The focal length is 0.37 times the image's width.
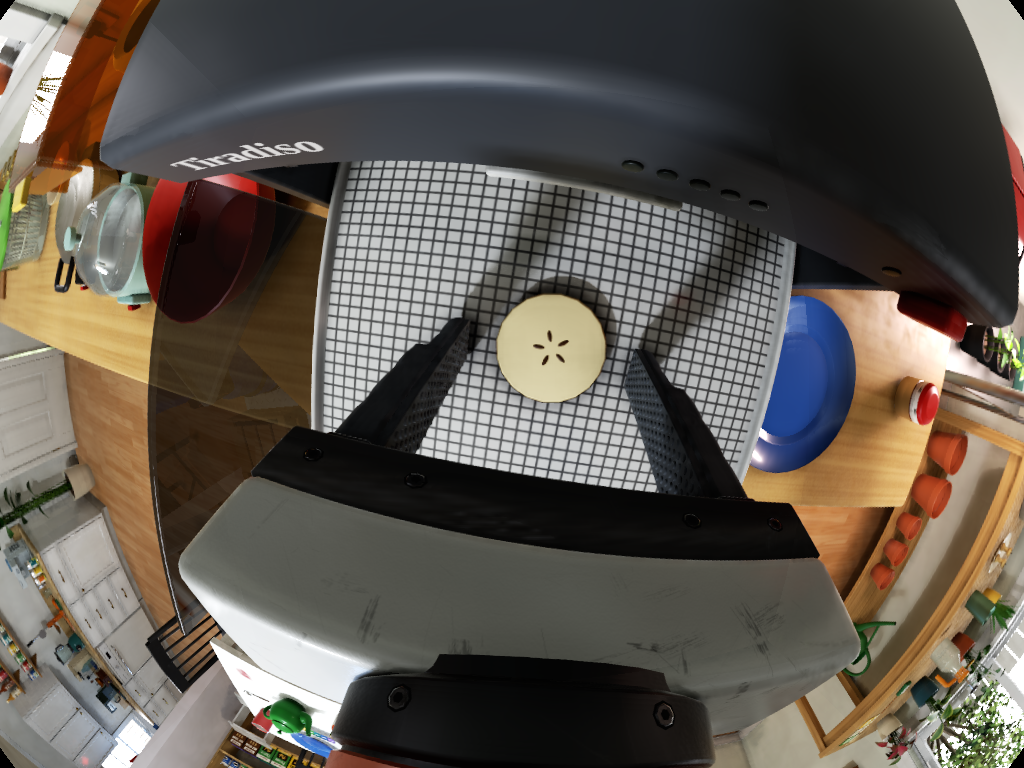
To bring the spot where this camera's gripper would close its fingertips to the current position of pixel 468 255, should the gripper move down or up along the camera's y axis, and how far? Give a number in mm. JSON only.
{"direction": "up", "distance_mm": 55}

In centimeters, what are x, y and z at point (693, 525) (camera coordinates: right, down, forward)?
(3.8, 3.0, 6.9)

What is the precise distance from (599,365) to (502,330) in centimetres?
5.6

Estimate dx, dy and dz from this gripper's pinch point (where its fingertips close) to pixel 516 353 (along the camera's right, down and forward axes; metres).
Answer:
(-0.018, 0.001, -0.003)

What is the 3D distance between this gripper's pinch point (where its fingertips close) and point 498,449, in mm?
66

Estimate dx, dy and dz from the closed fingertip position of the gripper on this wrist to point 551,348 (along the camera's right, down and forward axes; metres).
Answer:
(0.001, -0.002, -0.004)

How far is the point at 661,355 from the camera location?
207 millimetres

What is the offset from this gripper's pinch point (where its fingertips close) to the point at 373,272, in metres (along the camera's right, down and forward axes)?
(-0.103, -0.049, 0.001)

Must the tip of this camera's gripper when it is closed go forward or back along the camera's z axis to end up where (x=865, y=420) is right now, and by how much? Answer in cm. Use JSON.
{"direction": "forward", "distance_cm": 15.6}

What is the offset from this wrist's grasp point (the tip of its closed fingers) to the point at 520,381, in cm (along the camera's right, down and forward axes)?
(-1.6, 1.6, 0.1)

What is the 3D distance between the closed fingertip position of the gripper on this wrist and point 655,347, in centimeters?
6.2

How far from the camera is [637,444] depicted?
8.65 inches

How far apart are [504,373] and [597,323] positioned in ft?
0.188

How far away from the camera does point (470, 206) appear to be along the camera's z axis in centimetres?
19.6

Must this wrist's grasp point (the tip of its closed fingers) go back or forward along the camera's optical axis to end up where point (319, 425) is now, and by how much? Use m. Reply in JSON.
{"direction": "forward", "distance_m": 0.023}

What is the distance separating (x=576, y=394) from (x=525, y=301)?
0.190 ft

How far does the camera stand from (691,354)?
20.6 cm

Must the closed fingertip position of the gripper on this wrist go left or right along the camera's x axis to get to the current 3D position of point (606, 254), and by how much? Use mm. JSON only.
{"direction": "right", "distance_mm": 32}

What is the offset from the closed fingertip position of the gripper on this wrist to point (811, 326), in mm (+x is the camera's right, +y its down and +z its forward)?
(323, -49, 130)

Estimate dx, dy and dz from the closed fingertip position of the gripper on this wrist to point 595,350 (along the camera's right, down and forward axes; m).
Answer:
(0.024, -0.001, -0.006)
